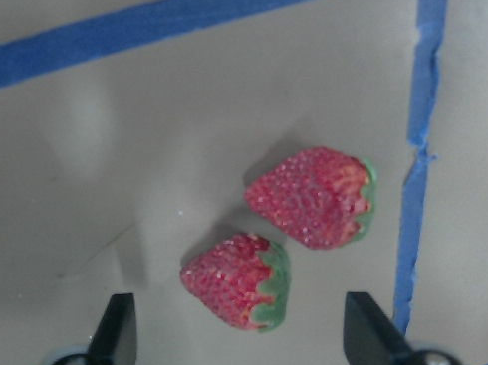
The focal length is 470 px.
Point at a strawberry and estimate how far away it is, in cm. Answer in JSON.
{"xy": [240, 279], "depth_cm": 14.2}
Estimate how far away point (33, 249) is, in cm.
14.3
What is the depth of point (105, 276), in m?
0.157
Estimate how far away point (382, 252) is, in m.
0.189
